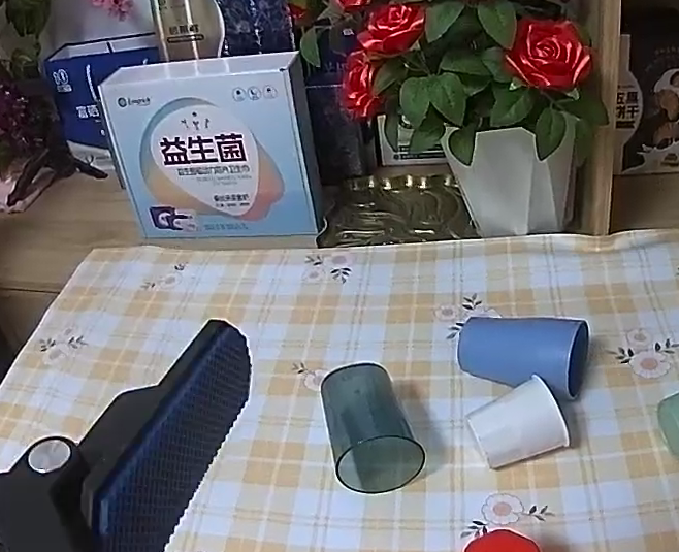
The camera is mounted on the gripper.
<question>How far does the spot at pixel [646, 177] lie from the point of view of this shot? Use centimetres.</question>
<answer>84.4</answer>
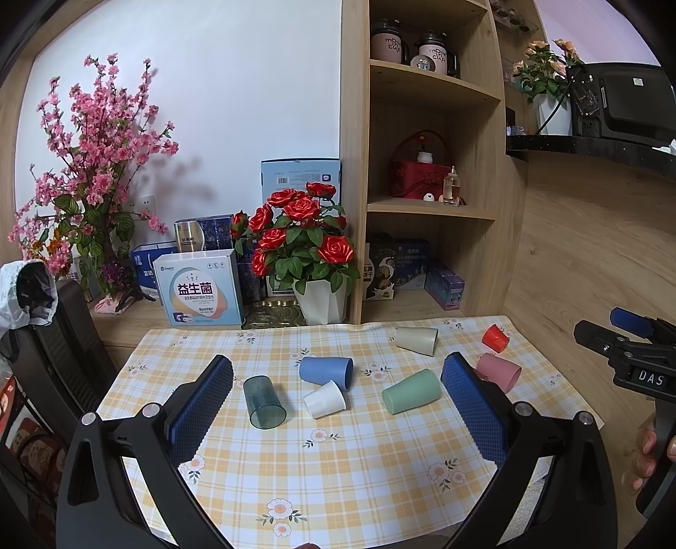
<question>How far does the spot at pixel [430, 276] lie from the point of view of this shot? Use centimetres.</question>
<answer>99.5</answer>
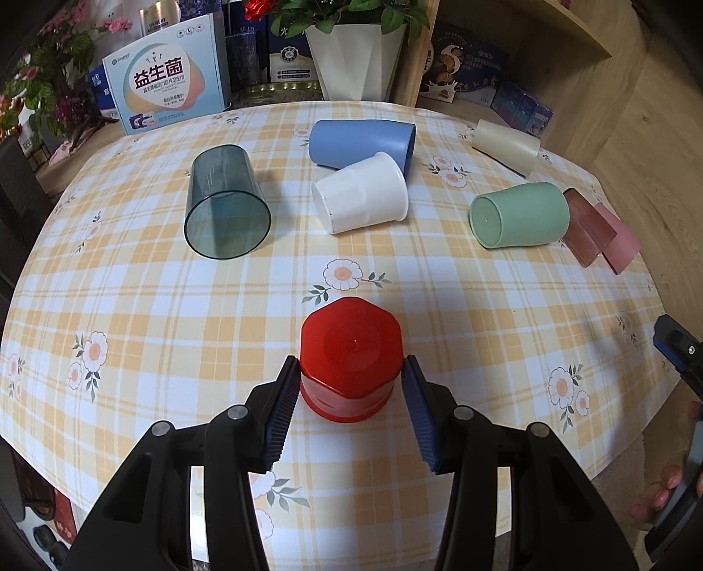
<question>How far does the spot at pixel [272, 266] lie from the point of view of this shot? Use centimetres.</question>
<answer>21.5</answer>
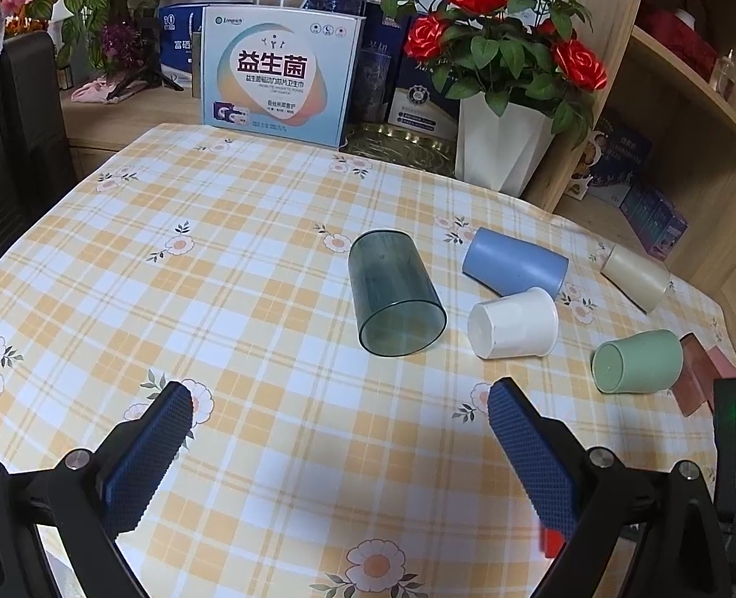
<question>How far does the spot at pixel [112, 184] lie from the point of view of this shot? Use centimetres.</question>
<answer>37.5</answer>
